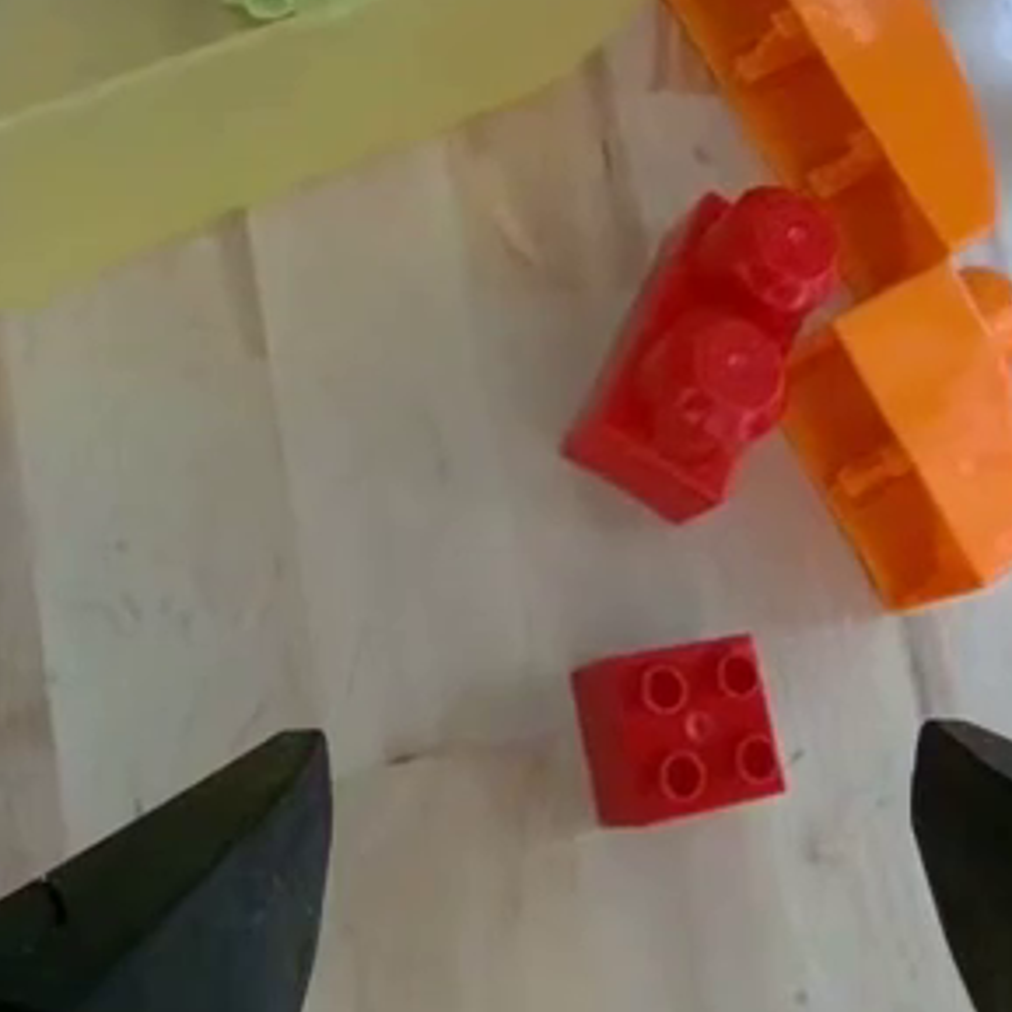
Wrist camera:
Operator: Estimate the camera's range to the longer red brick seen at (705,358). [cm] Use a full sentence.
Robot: The longer red brick seen at (705,358) has a depth from the camera of 21.0 cm.
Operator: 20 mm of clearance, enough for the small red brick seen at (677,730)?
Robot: no
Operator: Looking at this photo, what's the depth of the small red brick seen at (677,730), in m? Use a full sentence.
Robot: The small red brick seen at (677,730) has a depth from the camera of 0.212 m.
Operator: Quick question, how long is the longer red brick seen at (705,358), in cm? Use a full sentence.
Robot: The object referred to as the longer red brick seen at (705,358) is roughly 6.8 cm long.
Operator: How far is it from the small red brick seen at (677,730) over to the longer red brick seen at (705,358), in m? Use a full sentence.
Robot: Between the small red brick seen at (677,730) and the longer red brick seen at (705,358), the distance is 0.069 m.
